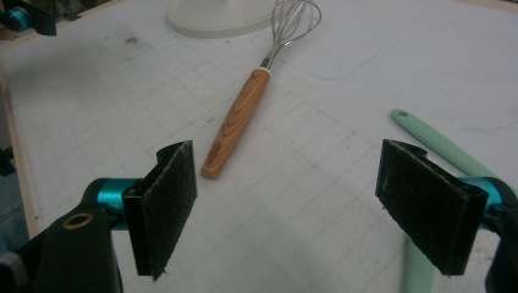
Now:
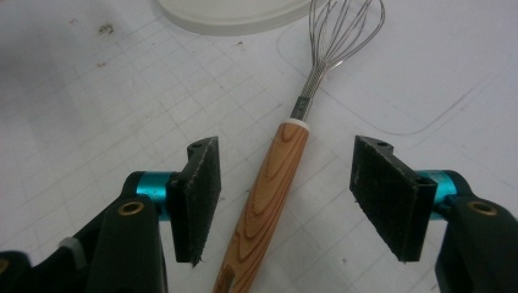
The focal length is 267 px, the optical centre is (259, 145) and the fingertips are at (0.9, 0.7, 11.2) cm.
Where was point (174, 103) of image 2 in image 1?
[181, 75]
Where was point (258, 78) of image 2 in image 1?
[239, 58]
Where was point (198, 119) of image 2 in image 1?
[198, 82]
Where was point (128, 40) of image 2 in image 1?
[148, 45]
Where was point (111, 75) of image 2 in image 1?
[136, 64]
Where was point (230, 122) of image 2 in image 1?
[220, 82]
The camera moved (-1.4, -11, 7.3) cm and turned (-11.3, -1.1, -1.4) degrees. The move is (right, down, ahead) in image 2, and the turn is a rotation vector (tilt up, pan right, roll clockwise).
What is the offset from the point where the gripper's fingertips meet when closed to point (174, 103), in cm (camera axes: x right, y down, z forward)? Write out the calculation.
Match in image 1: (181, 75)
Lens distortion: small
Without the rotation = (181, 75) rotated by (11.3, 1.1, 1.4) degrees = (183, 13)
Disparity in y = 13 - 103 = -90 px
Pixels from centre = 13 - 145 = -132 px
Depth = (focal length * move down - pixels from centre * move ahead) / disparity = (267 * (-11) - (-132) * 7.3) / (-90) = (-2937 - (-963.6)) / (-90) = -1973.4 / (-90) = 21.9 cm
Right of the camera ~ -7.1 cm
Down from the camera ~ -3.6 cm
Offset = (right, down, depth) - fingertips = (-7.1, -3.6, 21.9) - (0.9, 0.7, 11.2) = (-8.0, -4.3, 10.7) cm
If I closed now, would that point be between the fingertips? no
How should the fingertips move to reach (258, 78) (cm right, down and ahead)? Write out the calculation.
Match in image 1: (239, 58)
Lens distortion: small
Without the rotation = (239, 58) rotated by (11.3, 1.1, 1.4) degrees = (246, -5)
Disparity in y = -5 - 78 = -83 px
Pixels from centre = -5 - 145 = -150 px
Depth = (focal length * move down - pixels from centre * move ahead) / disparity = (267 * (-11) - (-150) * 7.3) / (-83) = (-2937 - (-1095)) / (-83) = -1842 / (-83) = 22.2 cm
Right of the camera = (x - centre x) * depth / focal length = (258 - 259) * 22.2 / 267 = -0.1 cm
Down from the camera = (y - centre y) * depth / focal length = (78 - 145) * 22.2 / 267 = -5.6 cm
Offset = (right, down, depth) - fingertips = (-0.1, -5.6, 22.2) - (0.9, 0.7, 11.2) = (-1.0, -6.3, 11.0) cm
If I closed now, would that point be between the fingertips? no
